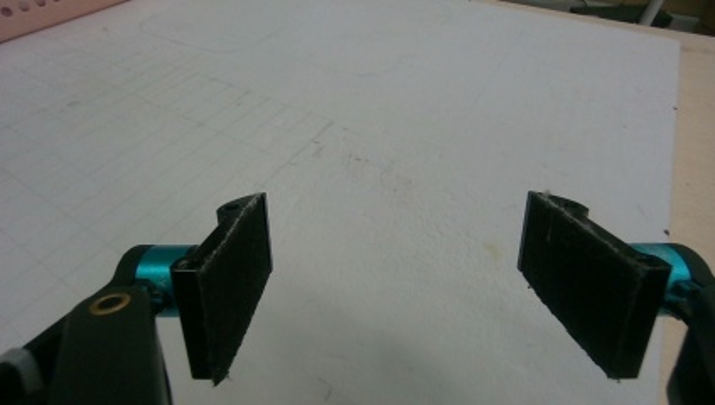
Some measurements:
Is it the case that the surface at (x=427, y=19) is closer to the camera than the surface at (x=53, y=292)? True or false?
false
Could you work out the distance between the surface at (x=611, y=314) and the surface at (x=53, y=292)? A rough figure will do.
211 millimetres
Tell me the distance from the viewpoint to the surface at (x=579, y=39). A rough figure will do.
328 millimetres
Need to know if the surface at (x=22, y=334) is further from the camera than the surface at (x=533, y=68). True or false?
false
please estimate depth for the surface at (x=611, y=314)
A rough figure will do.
69 millimetres
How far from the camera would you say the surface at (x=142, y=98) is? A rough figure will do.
277 millimetres
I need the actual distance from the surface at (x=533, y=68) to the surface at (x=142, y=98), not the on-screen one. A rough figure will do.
308 millimetres
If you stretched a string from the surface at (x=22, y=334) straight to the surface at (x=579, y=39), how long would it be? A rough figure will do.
432 millimetres
